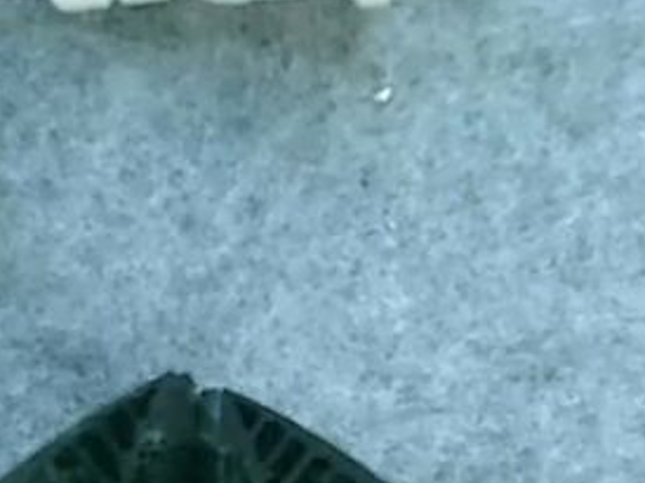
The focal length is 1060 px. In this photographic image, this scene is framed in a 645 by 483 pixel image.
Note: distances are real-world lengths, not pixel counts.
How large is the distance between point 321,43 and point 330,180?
0.018 meters

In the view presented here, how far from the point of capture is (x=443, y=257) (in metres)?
0.142

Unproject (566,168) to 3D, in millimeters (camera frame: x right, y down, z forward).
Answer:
(32, -10, 141)

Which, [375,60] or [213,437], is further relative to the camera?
[375,60]

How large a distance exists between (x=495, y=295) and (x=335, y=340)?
0.022m

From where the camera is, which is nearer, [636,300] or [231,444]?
[231,444]

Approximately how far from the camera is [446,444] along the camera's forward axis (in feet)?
0.479

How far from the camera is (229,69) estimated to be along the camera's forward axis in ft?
0.449

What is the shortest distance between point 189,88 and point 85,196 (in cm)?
2.0

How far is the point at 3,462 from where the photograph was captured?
0.143 m

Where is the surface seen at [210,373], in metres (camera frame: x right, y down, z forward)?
(-0.015, 0.018, 0.143)

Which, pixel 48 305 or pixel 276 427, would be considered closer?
pixel 276 427

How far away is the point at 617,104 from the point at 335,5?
0.039 metres

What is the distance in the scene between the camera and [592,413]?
5.77 inches

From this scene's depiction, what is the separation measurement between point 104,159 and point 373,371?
0.046 m

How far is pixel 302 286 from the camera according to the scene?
0.142 m

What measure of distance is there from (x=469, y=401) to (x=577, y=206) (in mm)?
30

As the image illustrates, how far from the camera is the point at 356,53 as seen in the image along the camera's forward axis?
137mm

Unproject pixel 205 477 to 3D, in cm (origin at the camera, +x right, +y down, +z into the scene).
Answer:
(-1.3, 2.6, 11.5)

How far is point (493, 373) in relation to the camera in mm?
145

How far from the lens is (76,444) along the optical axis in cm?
11.1
